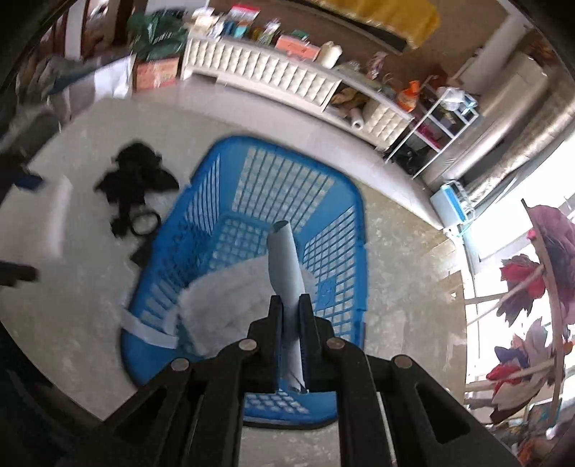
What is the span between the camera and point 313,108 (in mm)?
1330

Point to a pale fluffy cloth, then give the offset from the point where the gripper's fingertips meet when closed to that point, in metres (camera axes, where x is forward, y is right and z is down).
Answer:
(230, 298), offset (0.097, -0.065, 0.021)

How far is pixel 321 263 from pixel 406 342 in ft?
0.791

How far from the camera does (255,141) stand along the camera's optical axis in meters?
0.231

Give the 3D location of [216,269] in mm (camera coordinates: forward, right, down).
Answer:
(279, -97, 33)

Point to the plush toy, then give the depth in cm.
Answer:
(134,183), 24.6 cm

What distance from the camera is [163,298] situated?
0.157 metres

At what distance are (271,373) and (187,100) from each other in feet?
4.998

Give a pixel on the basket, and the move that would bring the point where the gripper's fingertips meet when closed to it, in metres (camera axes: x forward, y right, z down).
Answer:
[223, 200], offset (0.158, -0.092, -0.096)

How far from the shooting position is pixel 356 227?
0.746 feet

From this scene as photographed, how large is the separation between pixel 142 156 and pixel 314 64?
4.327ft

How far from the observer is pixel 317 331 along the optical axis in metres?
0.091

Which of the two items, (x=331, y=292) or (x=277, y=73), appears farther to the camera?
(x=277, y=73)

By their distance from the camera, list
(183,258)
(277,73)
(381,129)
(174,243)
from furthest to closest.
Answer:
(381,129), (277,73), (183,258), (174,243)

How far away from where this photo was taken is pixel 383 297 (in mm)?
360

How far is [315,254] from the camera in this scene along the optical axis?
0.299m

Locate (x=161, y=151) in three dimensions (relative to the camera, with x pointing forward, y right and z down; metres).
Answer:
(0.334, -0.241, -0.174)

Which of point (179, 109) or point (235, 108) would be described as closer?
point (179, 109)

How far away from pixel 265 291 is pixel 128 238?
0.209m

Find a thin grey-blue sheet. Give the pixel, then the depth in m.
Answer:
(283, 259), 0.120 m

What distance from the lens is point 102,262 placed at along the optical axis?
0.220 meters
